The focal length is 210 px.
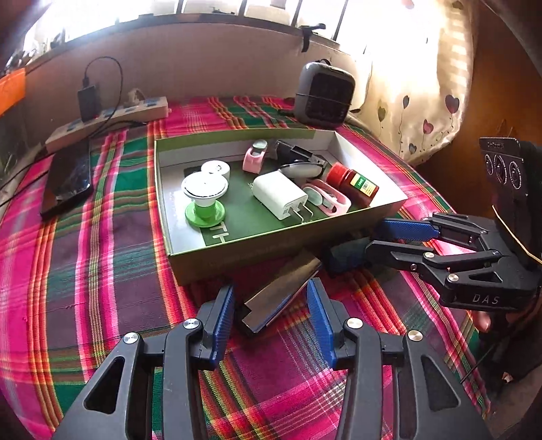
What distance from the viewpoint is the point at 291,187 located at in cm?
18.3

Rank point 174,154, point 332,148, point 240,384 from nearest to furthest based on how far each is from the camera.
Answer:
point 240,384 → point 174,154 → point 332,148

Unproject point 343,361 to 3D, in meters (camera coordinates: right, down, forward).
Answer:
(0.027, 0.049, 0.063)

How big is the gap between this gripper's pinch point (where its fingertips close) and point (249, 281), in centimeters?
1.8

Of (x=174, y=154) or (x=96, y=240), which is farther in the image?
(x=174, y=154)

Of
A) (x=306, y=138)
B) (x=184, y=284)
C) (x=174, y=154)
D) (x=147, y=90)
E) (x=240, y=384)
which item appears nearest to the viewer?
(x=240, y=384)

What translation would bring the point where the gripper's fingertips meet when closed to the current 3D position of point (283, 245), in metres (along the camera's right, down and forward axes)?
(0.009, -0.024, 0.012)

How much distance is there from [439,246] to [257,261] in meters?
0.25

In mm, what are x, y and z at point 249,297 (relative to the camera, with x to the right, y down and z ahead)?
(-13, 42, 124)

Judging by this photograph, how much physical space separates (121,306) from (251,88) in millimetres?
525

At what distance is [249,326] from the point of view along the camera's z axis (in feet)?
0.37

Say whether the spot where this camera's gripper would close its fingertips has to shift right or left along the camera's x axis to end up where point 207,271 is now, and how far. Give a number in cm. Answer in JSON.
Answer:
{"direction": "left", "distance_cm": 3.9}

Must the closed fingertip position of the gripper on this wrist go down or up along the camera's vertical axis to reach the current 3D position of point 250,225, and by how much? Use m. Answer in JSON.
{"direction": "up", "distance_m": 0.039}

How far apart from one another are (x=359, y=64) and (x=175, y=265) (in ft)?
2.36

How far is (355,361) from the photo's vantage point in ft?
0.18

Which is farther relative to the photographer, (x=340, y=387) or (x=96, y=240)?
(x=96, y=240)

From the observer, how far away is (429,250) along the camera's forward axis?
112 mm

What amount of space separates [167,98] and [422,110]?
2.351ft

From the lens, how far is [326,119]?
14.41 inches

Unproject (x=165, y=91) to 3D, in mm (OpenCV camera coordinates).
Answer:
(-234, -307, 346)

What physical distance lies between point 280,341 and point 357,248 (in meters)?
0.10

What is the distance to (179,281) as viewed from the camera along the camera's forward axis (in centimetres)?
12.0

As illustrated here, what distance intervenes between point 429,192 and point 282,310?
380 millimetres

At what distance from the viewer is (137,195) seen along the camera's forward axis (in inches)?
6.64

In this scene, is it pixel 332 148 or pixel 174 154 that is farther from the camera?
pixel 332 148

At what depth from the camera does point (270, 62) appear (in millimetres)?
395

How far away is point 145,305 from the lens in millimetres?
113
